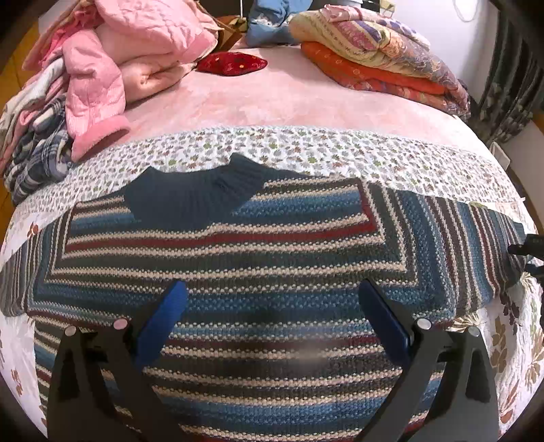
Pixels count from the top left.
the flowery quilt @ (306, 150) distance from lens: 28.7 centimetres
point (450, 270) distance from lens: 16.1 centimetres
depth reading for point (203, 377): 12.7 centimetres
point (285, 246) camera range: 19.2 centimetres
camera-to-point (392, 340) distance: 6.8 centimetres
